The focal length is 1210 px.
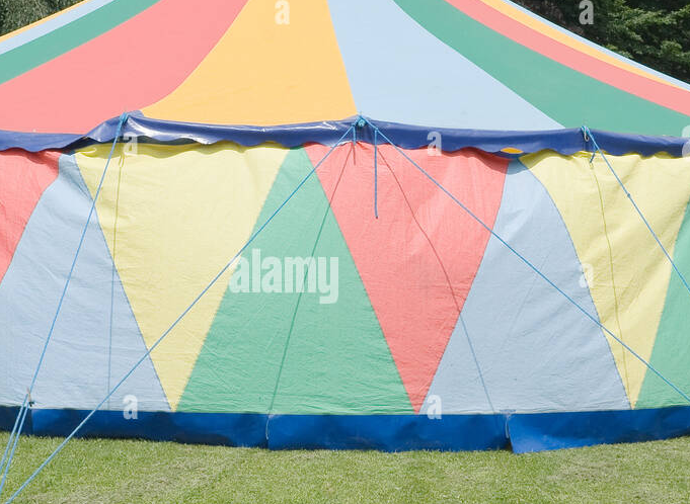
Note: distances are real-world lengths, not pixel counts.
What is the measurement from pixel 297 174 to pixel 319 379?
1069 mm

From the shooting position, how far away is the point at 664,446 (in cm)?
649

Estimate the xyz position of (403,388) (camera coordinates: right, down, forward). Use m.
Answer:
(0.30, 0.70, 6.22)

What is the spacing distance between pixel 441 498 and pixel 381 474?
1.45 ft

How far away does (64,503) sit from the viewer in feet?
17.3

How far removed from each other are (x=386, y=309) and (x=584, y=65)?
259 cm

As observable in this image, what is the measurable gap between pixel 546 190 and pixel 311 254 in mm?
1299

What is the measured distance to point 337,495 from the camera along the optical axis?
5.50 metres

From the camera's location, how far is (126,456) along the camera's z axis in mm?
5979

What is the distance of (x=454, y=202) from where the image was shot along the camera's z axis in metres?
6.40

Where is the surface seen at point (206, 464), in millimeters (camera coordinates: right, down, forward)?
(-689, 1053, 5920)

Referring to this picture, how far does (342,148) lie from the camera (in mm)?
6348

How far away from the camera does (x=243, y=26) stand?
7461 mm

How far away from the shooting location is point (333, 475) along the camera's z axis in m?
5.82

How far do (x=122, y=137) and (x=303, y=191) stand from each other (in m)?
0.98

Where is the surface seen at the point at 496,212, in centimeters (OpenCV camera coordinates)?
(79, -21, 640)

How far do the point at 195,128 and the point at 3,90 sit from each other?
144 centimetres

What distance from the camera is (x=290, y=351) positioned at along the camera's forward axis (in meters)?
6.20
